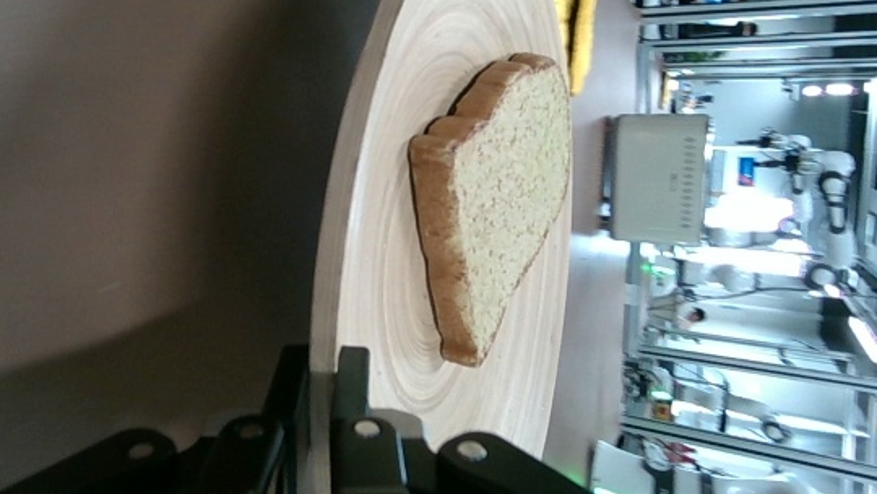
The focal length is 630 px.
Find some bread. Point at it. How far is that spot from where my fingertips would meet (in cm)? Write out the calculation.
Where the fingertips would meet: at (322, 407), depth ≈ 16.4 cm
Bread: at (492, 161), depth ≈ 27.3 cm
Ahead = object depth − fingertip depth = 27.3 − 16.4 = 10.9 cm
Right of the fingertips ≈ 6.7 cm
Down from the fingertips ≈ -6.6 cm
Total distance = √(ahead² + right² + down²) = √(10.9² + 6.7² + (-6.6)²) = 14.4 cm
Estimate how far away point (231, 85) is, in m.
0.216
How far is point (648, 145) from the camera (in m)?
1.177
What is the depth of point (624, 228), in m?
1.220
